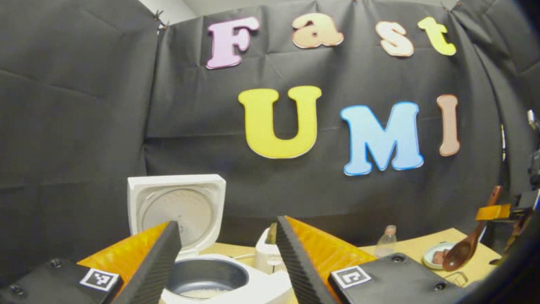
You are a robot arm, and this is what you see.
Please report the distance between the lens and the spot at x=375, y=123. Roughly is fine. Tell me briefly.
Roughly 83 cm.
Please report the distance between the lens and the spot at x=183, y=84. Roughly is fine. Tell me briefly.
Roughly 106 cm.
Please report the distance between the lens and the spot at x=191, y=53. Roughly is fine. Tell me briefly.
Roughly 108 cm.
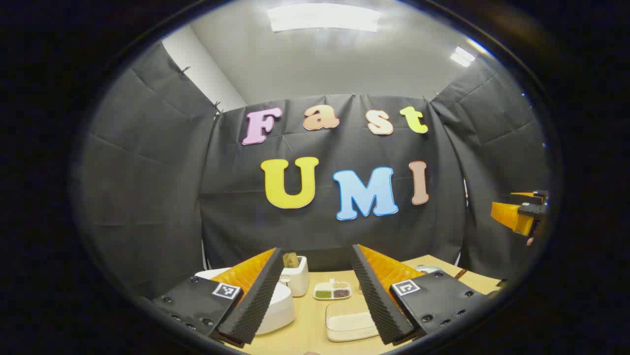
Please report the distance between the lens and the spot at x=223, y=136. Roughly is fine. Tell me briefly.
Roughly 112 cm.
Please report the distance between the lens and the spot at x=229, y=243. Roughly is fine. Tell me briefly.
Roughly 86 cm.
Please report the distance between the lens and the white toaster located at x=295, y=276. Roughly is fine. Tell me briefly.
Roughly 52 cm.
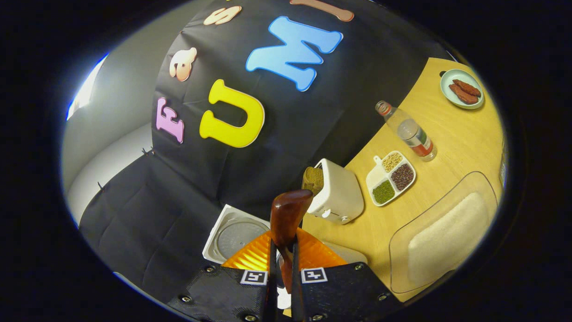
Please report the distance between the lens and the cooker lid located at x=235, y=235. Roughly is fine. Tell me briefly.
Roughly 39 cm.
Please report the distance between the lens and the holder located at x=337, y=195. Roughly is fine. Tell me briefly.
Roughly 40 cm.
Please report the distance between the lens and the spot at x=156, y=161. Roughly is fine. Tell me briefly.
Roughly 88 cm.
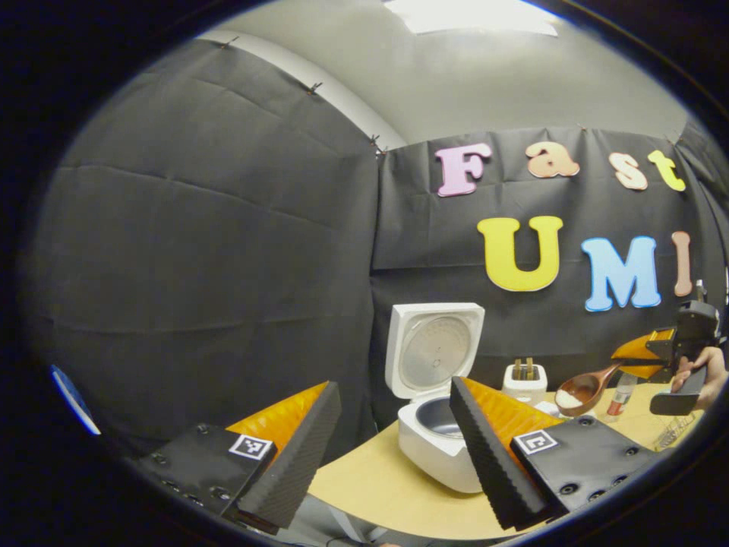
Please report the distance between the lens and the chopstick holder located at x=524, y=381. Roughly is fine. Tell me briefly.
Roughly 55 cm.
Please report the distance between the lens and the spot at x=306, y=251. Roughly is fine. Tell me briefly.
Roughly 90 cm.
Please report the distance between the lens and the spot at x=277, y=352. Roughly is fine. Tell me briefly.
Roughly 75 cm.
